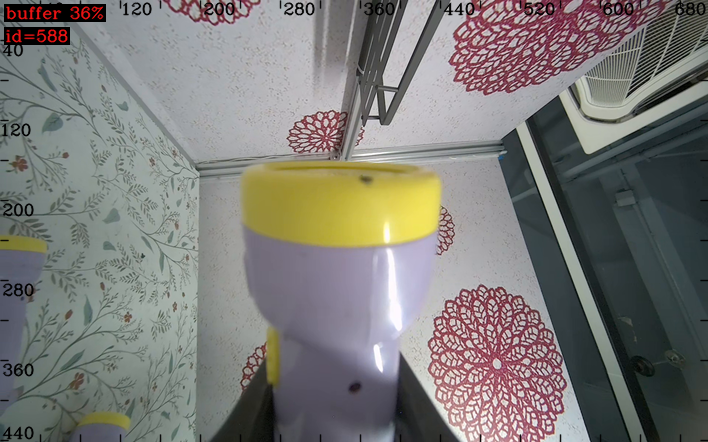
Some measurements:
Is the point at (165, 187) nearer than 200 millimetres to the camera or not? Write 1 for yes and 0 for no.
0
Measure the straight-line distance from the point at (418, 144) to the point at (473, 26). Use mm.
356 millimetres
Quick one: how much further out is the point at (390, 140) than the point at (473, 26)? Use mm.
305 millimetres
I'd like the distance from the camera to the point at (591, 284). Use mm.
1615 millimetres
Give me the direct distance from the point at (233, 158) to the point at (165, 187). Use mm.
251 millimetres
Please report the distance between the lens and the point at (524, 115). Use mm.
695 millimetres
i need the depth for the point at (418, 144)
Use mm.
766 millimetres
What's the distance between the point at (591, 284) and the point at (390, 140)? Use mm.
1853 millimetres
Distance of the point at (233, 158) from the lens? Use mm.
696 millimetres
